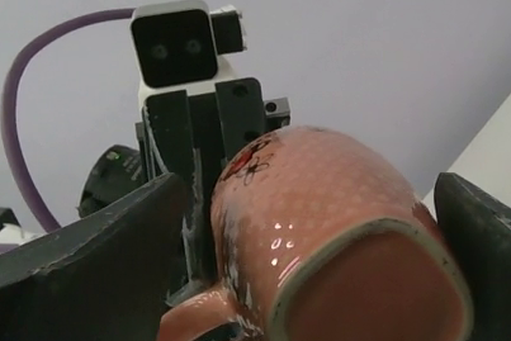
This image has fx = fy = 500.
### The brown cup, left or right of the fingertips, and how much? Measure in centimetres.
right: 0.8 centimeters

